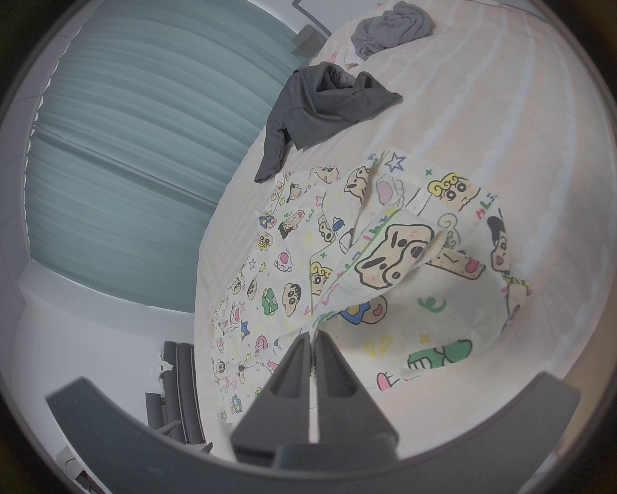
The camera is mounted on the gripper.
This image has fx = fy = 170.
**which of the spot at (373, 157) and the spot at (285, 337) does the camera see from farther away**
spot at (285, 337)

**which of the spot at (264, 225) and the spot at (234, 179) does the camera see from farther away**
spot at (234, 179)

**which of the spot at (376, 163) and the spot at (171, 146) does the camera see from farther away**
spot at (171, 146)

